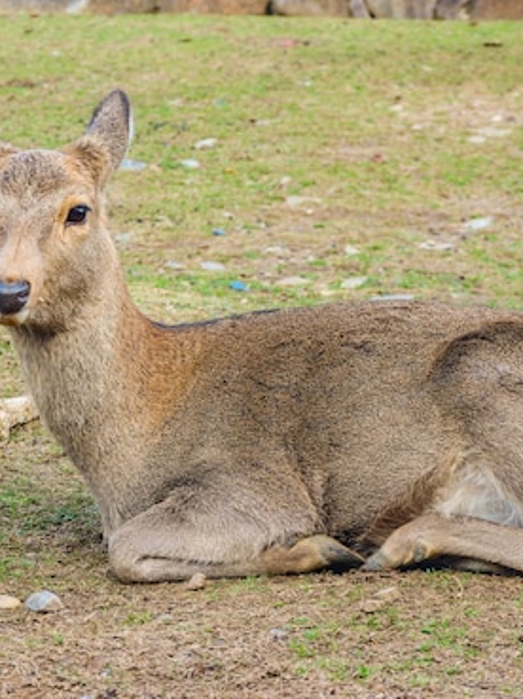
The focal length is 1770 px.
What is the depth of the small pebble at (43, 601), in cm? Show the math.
Edges: (23, 603), (63, 603)
Physical size ≈ 12.4 cm
Size in the image = 63 - 23 = 40 px
Depth = focal length × physical size / size in the image = 1770 × 12.4 / 40 = 548.7 cm
